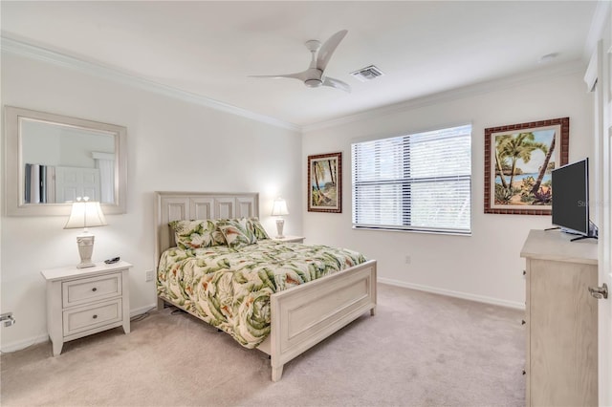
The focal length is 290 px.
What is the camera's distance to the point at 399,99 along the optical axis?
398cm

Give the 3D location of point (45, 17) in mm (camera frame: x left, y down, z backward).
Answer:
(1938, -1383, -2162)

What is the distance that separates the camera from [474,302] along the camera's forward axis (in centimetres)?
354

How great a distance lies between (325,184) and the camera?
5.14 metres

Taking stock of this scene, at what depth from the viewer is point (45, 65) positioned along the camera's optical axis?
2.64 m

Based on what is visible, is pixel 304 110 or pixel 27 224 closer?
pixel 27 224

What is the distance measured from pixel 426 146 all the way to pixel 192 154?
316cm

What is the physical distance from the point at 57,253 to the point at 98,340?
0.89m

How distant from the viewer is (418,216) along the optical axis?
4.12 meters

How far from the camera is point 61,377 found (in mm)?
2092

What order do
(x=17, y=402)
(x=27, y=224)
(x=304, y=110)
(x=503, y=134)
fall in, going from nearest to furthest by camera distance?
(x=17, y=402) < (x=27, y=224) < (x=503, y=134) < (x=304, y=110)

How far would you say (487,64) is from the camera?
295 centimetres

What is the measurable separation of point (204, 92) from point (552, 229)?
3.95 metres

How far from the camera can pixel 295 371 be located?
2172mm

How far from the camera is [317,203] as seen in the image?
5262 mm

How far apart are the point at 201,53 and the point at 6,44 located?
5.09 ft

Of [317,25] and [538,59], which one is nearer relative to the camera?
[317,25]

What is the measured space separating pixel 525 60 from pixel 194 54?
3215mm

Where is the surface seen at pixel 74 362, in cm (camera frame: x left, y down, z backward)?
(182, 125, -228)

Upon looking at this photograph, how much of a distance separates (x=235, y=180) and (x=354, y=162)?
1926mm

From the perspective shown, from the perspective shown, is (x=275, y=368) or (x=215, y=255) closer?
(x=275, y=368)

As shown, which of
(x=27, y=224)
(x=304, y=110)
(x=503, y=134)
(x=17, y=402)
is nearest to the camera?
(x=17, y=402)

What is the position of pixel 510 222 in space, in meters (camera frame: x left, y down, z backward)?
(-2.35, 0.21, -3.34)
